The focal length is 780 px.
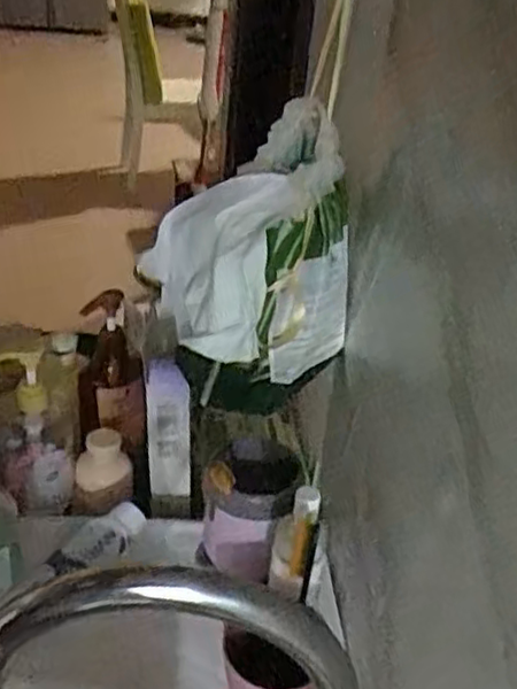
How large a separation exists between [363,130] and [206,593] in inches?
16.04

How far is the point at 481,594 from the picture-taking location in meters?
0.53

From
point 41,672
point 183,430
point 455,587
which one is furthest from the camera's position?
point 183,430

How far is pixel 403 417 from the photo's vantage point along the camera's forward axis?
2.399 ft

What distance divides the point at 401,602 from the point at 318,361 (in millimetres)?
219

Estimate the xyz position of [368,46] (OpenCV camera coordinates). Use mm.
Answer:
(82, -222, 588)

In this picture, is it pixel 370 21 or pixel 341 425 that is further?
pixel 341 425

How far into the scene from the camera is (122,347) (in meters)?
0.88

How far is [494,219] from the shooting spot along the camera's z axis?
0.66m

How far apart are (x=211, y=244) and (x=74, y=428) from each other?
0.30 meters

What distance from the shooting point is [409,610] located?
0.56m

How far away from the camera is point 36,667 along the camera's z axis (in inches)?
23.95

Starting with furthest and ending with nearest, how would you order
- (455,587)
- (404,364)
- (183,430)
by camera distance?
(183,430) > (404,364) > (455,587)

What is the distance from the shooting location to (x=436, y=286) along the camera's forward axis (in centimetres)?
67.5

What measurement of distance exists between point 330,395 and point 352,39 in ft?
1.01

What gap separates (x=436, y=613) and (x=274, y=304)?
0.884ft

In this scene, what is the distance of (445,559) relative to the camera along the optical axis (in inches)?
21.76

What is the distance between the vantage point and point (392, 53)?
0.59 m

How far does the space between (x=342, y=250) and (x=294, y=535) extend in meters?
0.24

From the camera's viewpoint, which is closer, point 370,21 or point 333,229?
point 370,21

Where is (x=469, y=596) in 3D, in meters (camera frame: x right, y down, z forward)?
(0.144, 0.172, 0.531)

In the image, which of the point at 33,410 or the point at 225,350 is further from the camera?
the point at 33,410

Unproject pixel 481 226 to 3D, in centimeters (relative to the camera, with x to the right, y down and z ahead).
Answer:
(18.7, -9.8, 65.7)
